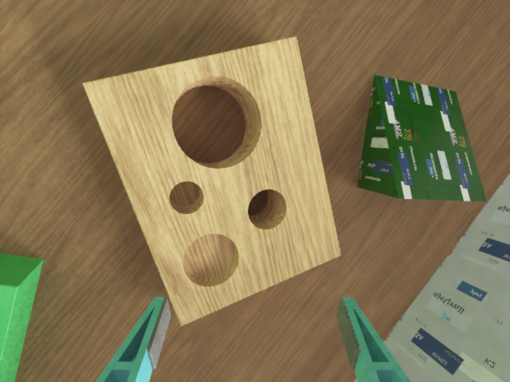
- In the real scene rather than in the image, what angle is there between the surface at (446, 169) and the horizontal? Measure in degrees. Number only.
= 27
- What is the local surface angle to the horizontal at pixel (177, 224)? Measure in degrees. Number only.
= 0
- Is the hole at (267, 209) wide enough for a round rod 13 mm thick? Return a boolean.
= true
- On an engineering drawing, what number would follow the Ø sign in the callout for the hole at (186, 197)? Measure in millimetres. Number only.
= 19
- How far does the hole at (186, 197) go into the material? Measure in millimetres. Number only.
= 19
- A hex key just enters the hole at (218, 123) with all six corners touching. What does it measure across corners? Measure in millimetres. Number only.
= 49
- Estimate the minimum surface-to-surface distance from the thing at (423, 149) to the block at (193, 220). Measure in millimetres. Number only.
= 43
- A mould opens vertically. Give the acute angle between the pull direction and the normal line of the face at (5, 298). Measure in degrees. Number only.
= 0
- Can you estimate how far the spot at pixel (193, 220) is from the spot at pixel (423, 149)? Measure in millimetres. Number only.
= 172
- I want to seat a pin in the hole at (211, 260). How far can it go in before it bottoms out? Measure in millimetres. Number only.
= 11
